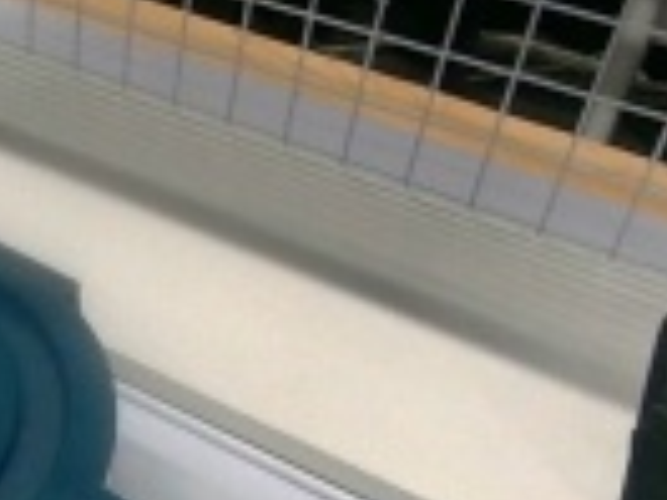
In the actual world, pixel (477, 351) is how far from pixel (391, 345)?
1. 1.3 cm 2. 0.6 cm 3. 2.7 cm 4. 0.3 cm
3
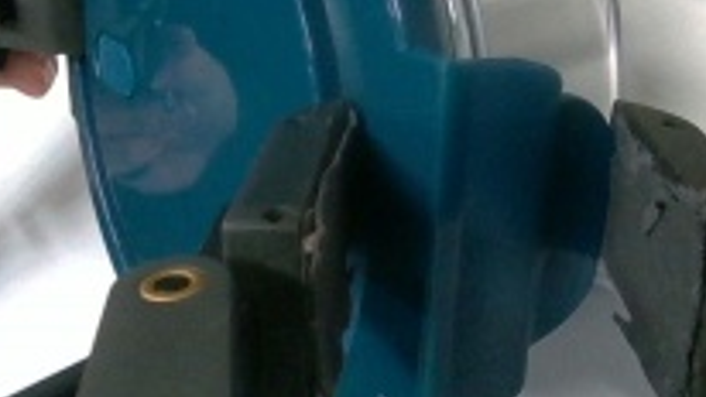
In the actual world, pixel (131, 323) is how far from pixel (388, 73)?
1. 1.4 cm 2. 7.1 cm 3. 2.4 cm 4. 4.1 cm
4
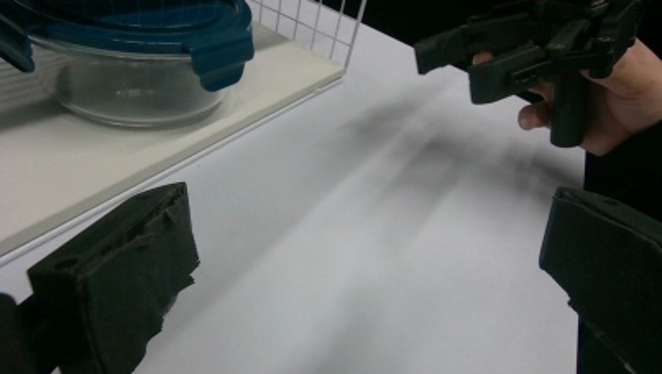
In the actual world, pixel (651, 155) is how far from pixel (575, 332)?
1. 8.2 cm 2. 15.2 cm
2
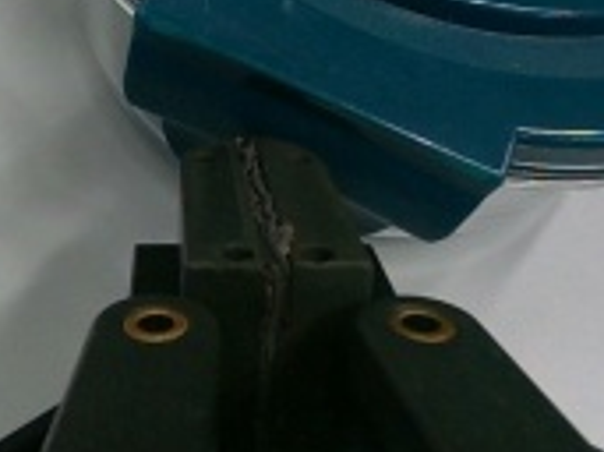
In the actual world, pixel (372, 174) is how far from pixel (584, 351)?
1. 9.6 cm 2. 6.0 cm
1
